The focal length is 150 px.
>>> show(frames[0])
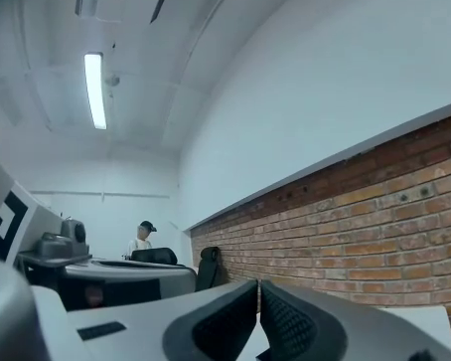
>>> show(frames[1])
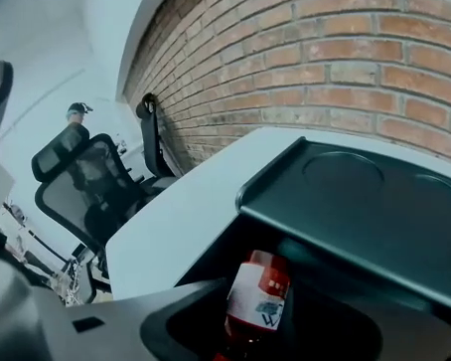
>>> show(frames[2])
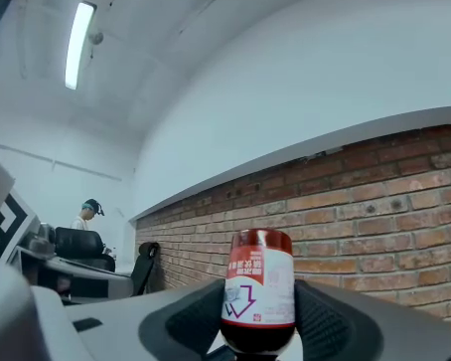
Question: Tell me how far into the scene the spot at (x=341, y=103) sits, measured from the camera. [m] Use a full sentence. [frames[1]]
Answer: The depth of the spot at (x=341, y=103) is 0.3 m.

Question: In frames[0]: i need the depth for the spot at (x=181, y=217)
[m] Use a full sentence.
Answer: The photo places the spot at (x=181, y=217) at a depth of 2.8 m.

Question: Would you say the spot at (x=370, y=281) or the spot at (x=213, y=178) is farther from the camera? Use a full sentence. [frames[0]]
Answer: As for the spot at (x=370, y=281) and the spot at (x=213, y=178), the farther away is the spot at (x=213, y=178).

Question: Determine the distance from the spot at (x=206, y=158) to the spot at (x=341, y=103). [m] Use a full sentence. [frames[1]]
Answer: Measured point to point, the spot at (x=206, y=158) and the spot at (x=341, y=103) are 0.9 m apart.

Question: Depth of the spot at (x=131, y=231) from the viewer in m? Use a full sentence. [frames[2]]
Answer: The spot at (x=131, y=231) sits 2.5 m from the camera.

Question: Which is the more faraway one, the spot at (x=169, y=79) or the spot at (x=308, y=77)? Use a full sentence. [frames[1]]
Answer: Between the spot at (x=169, y=79) and the spot at (x=308, y=77), the more distant from the lens is the spot at (x=169, y=79).

